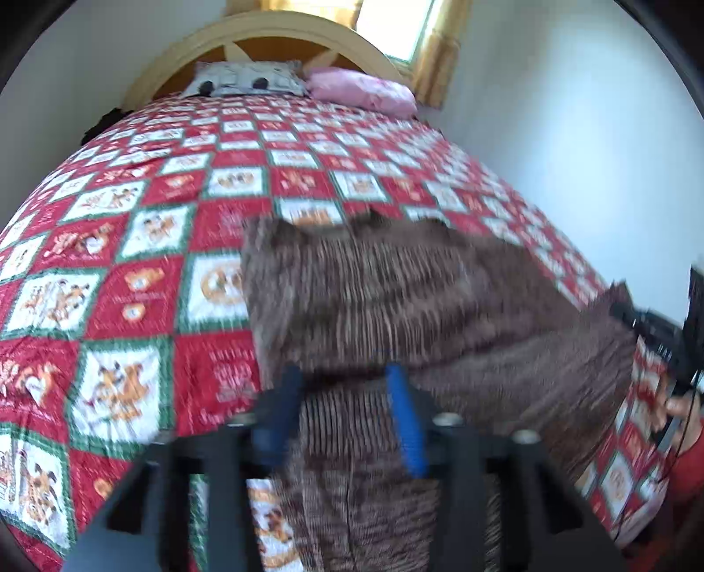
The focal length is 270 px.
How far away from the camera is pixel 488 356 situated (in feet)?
0.723

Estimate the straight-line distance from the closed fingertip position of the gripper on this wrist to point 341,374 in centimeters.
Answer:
5.1

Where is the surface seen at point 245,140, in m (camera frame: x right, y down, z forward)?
(-0.215, -0.347, 0.482)

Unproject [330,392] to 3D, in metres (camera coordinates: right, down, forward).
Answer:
(-0.009, 0.061, 0.169)

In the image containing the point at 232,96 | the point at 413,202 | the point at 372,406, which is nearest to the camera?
the point at 372,406

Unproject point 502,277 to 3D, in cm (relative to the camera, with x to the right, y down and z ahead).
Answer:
(19.8, -2.8, 29.5)

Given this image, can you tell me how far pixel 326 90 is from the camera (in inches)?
39.20

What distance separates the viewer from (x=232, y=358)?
0.174 m

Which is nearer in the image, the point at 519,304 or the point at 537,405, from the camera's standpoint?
the point at 537,405

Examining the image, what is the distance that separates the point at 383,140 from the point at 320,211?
505 mm

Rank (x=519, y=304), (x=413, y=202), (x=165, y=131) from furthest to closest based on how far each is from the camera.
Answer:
(x=165, y=131)
(x=413, y=202)
(x=519, y=304)

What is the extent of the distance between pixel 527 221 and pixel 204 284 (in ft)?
2.403

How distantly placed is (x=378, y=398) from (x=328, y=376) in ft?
0.122

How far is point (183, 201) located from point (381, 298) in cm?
26.6

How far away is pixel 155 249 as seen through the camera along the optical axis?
222 mm

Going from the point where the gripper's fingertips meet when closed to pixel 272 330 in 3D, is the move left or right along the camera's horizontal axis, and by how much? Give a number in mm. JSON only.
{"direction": "left", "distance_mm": 50}

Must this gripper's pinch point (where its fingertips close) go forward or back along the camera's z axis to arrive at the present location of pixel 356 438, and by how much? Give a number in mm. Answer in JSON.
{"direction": "forward", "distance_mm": 21}

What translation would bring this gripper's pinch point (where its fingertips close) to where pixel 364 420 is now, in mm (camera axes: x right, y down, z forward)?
(13, 43, 31)

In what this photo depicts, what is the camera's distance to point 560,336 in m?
0.251

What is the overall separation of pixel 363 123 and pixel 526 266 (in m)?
0.757

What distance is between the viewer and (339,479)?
0.430 feet

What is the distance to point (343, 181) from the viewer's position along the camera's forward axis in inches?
15.44

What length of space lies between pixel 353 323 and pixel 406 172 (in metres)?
0.432

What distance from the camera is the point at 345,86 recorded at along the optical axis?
3.280 feet

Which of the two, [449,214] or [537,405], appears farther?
[449,214]

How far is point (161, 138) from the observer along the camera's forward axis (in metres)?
0.448
